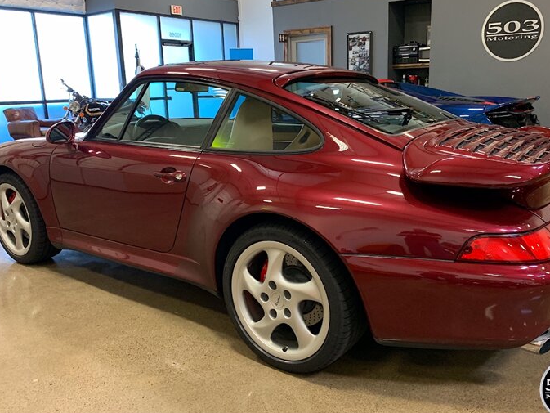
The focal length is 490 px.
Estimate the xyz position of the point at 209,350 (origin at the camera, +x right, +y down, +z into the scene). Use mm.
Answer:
(-295, 651, 2265)

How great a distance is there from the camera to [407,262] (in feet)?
5.37

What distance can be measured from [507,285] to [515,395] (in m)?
0.62

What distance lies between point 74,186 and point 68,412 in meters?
1.28

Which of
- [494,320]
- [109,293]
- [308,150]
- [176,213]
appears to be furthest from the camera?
[109,293]

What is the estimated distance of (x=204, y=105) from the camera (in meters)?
2.42

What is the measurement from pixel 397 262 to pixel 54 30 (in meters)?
13.1

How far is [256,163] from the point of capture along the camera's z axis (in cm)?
203

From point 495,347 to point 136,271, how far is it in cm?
233

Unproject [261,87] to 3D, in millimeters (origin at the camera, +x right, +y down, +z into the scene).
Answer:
(-56, -520, 2148)

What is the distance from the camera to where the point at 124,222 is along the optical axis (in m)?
2.55

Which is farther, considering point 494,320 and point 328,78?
point 328,78

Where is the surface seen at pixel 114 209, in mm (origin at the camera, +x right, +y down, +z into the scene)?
(-821, 16, 2569)

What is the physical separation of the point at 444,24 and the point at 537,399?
753 cm

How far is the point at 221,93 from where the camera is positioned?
2.29 m

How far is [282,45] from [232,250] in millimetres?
9434

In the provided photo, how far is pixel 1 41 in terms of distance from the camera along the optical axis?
11550 millimetres

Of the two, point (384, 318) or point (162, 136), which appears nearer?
point (384, 318)

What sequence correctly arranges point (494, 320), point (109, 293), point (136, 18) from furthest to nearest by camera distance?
point (136, 18) > point (109, 293) > point (494, 320)

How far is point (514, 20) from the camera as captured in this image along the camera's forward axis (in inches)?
295

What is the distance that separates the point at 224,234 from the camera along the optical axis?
211 cm

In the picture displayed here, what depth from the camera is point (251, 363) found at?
215cm

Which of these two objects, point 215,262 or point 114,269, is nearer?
point 215,262
